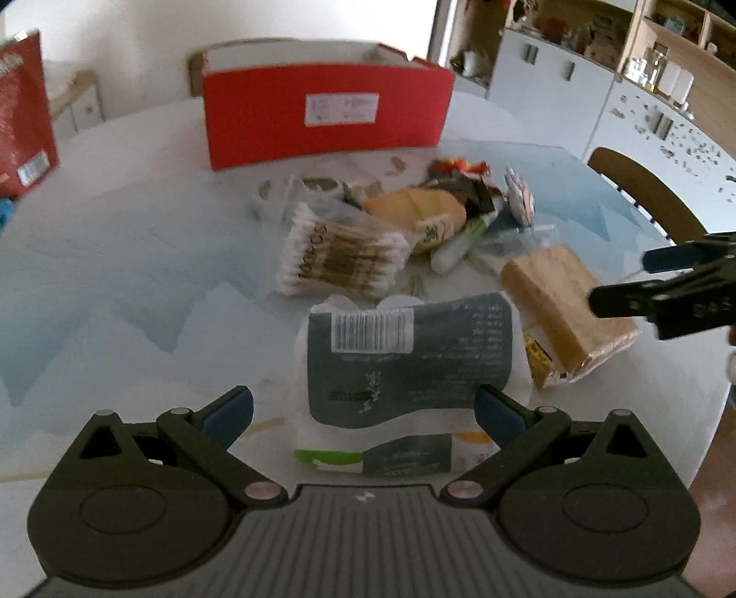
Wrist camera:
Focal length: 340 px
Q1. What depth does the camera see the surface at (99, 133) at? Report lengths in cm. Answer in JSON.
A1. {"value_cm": 43.2}

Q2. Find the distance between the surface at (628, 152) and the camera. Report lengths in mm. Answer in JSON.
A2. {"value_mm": 1423}

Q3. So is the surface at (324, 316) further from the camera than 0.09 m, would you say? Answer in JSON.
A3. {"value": true}

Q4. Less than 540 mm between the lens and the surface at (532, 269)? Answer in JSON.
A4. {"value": true}

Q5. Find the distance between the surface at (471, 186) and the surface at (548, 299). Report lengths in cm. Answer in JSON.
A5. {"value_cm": 12.3}

